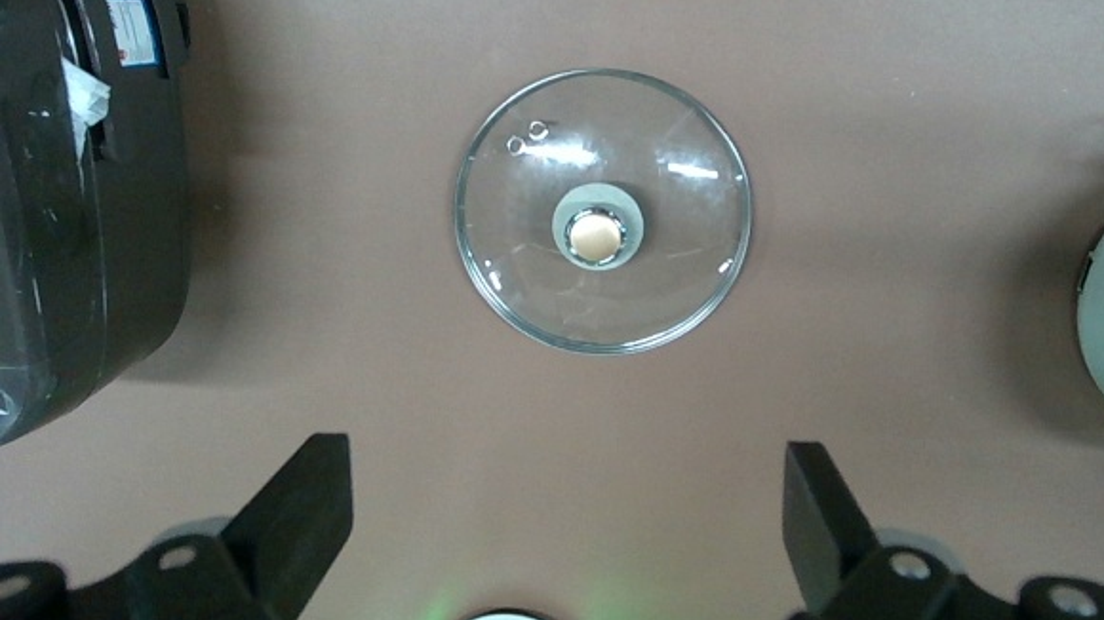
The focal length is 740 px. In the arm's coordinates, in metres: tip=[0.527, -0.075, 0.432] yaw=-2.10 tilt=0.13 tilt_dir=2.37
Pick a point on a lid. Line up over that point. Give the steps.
Lid: at (606, 204)
Going straight down, the gripper lands at: (618, 164)
Error right in the image ≈ -0.009 m
Error up in the image ≈ -0.023 m
Image right, in the arm's axes = (cos(yaw), sin(yaw)) = (cos(-2.10), sin(-2.10)) = (-0.505, -0.863)
Image up, in the arm's axes = (-sin(yaw), cos(yaw)) = (0.863, -0.505)
Move = error right × image right + error up × image up = -0.009 × (-0.505, -0.863) + (-0.023) × (0.863, -0.505) = (-0.015, 0.019) m
Goal = tip + move = (0.527, -0.075) + (-0.015, 0.019) = (0.512, -0.056) m
Length of the move = √((-0.015)² + 0.019²) = 0.024 m
Lined up already (within 0.02 m)? 0.024 ≥ 0.02, so no
